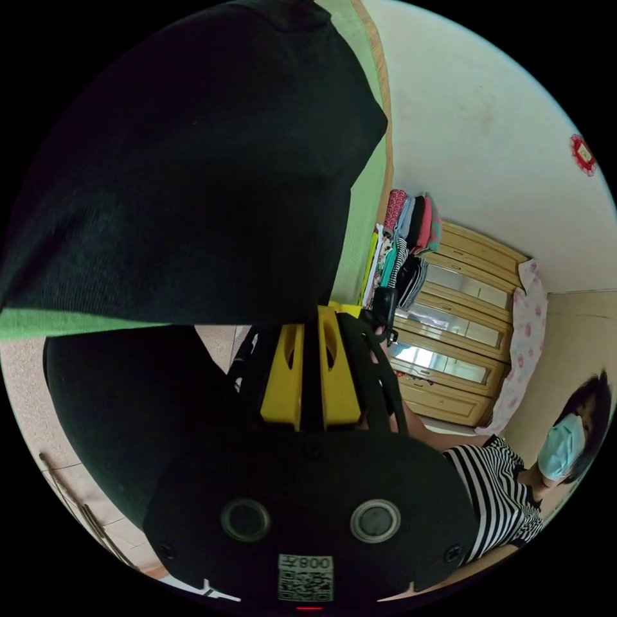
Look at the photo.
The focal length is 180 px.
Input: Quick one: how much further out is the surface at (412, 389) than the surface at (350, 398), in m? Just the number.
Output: 1.45
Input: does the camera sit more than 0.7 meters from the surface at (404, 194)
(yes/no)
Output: Yes.
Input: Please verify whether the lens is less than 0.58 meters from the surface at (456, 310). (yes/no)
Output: No.
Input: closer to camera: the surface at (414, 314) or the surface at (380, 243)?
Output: surface at (380, 243)
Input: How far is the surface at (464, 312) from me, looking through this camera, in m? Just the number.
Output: 1.25
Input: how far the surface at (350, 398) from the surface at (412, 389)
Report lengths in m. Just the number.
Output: 1.87
